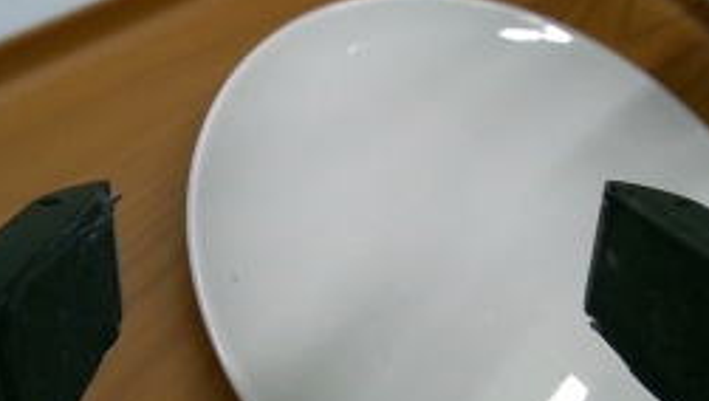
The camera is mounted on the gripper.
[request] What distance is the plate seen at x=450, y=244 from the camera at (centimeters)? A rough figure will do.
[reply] ~20 centimeters.
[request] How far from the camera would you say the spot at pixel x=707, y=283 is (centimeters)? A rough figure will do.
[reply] ~8 centimeters.
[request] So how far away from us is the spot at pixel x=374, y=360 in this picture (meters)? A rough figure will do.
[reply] ~0.17 meters.
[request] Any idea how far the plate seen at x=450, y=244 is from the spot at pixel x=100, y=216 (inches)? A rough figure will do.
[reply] ~5 inches.
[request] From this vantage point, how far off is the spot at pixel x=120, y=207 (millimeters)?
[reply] ~178 millimeters.
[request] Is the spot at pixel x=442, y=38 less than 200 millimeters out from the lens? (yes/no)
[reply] No.
